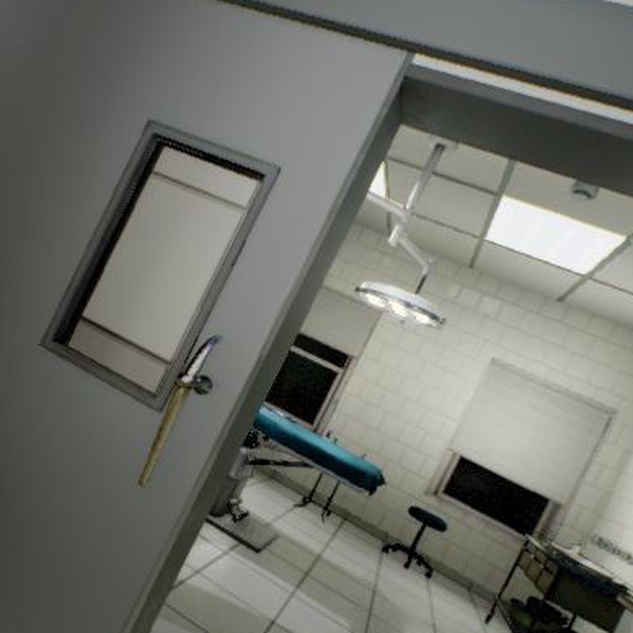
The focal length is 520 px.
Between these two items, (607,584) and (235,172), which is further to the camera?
(607,584)

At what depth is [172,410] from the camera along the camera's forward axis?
1.24 metres

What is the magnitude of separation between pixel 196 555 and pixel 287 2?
281 cm

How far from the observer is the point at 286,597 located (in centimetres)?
305

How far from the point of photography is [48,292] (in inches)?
59.3

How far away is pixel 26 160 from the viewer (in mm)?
1619

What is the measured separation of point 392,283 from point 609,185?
4991mm

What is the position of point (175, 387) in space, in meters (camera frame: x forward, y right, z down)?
(1.38, -0.39, 0.20)

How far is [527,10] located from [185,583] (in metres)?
2.72

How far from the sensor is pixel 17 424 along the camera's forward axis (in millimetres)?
1432

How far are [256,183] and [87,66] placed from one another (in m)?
0.68

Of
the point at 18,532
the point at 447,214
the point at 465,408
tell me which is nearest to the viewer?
the point at 18,532

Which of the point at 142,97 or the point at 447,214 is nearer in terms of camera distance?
the point at 142,97

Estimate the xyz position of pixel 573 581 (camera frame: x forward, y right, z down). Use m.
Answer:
(3.75, 1.80, 1.90)

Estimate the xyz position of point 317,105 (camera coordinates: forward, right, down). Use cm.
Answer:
(149, -1, -56)

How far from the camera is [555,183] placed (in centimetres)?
403

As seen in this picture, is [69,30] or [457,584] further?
[457,584]

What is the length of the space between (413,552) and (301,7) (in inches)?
207

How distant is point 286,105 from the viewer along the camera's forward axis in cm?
150

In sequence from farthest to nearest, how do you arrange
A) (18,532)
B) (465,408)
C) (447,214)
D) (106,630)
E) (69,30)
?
(465,408) → (447,214) → (69,30) → (18,532) → (106,630)

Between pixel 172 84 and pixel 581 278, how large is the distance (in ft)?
15.7

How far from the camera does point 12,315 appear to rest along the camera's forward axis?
151 cm

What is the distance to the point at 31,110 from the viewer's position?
166 cm
